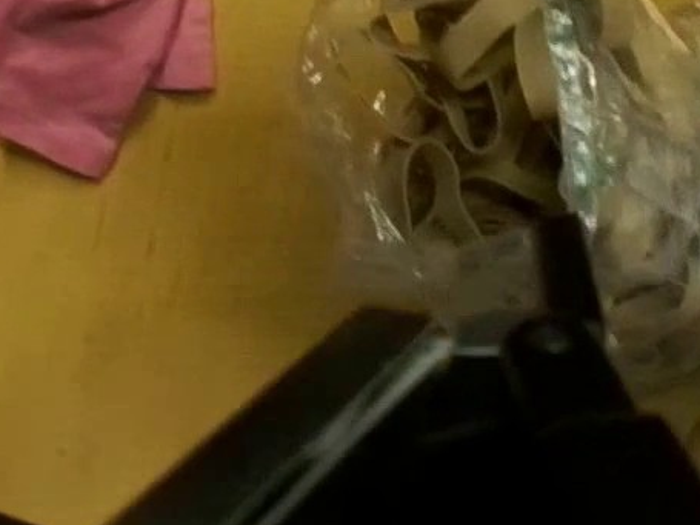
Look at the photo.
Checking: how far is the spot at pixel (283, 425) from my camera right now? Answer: 11 cm
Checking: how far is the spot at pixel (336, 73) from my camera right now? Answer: 37 cm
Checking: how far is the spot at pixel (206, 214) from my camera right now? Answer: 58 cm
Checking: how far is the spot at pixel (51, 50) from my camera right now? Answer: 55 cm
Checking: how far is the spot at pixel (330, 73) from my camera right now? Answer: 37 cm
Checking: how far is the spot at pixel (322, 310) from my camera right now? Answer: 56 cm
